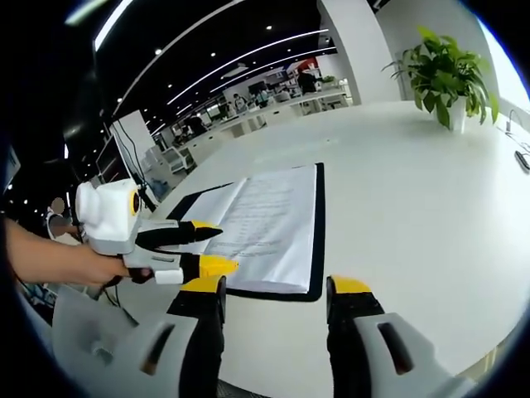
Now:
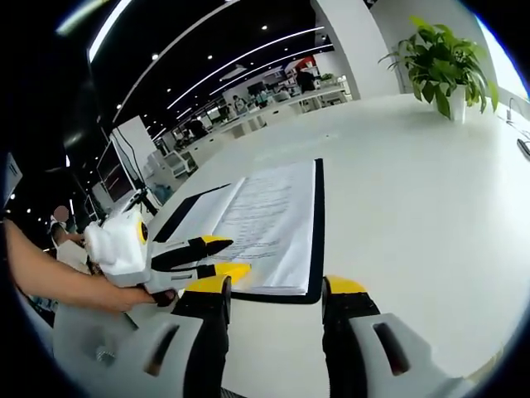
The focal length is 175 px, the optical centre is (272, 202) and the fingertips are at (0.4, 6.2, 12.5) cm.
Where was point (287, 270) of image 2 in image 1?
[287, 268]
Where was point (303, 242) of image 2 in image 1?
[304, 242]
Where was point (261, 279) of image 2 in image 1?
[261, 276]
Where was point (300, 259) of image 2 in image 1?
[301, 258]
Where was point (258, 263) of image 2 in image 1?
[259, 261]
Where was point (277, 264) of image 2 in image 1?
[277, 263]
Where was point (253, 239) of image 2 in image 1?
[254, 238]
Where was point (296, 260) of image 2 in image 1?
[297, 259]
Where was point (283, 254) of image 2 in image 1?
[284, 253]
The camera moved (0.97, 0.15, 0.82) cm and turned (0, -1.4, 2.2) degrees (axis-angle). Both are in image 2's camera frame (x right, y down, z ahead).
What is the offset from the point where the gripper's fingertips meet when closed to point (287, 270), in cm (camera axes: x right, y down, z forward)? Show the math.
Same point in image 1: (287, 268)
Lens distortion: small
Without the rotation = (287, 268) rotated by (0, 1.4, -2.2) degrees = (294, 267)
Parallax in x = 294 - 287 = 7 px, too small to triangulate
Depth: about 18.2 cm
Right of the camera: about 1.7 cm
Down from the camera: about 7.4 cm
From the fingertips = (right, down, depth) - fingertips = (1.7, 7.4, 18.2) - (0.4, 6.2, 12.5) = (1.3, 1.2, 5.7) cm
Would closing now pinch that exact spot? no
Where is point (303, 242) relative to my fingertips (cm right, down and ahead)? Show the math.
Same point in image 1: (304, 242)
Lens distortion: small
Without the rotation = (304, 242) rotated by (0, 1.4, -2.2) degrees = (310, 241)
Parallax in x = 310 - 303 = 7 px, too small to triangulate
Depth: about 20.8 cm
Right of the camera: about 3.8 cm
Down from the camera: about 4.9 cm
From the fingertips = (right, down, depth) - fingertips = (3.8, 4.9, 20.8) - (0.4, 6.2, 12.5) = (3.4, -1.3, 8.3) cm
Would closing now pinch that exact spot? no
